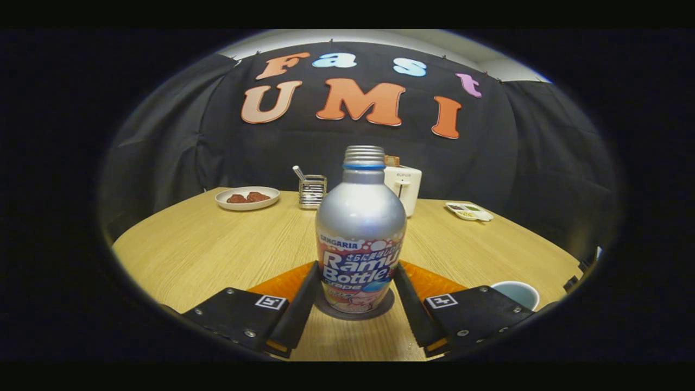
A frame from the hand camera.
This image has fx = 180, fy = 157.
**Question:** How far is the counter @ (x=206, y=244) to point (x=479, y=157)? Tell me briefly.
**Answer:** My estimate is 117.6 centimetres.

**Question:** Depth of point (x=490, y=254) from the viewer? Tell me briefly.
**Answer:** I'd estimate 28.7 centimetres.

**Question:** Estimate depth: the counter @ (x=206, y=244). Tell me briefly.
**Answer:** I'd estimate 26.4 centimetres.

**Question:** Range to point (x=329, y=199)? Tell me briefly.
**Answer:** 11.3 centimetres.

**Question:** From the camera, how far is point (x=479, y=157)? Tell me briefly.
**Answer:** I'd say 76.1 centimetres.

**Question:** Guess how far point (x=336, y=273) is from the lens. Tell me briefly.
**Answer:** Looks like 11.7 centimetres.

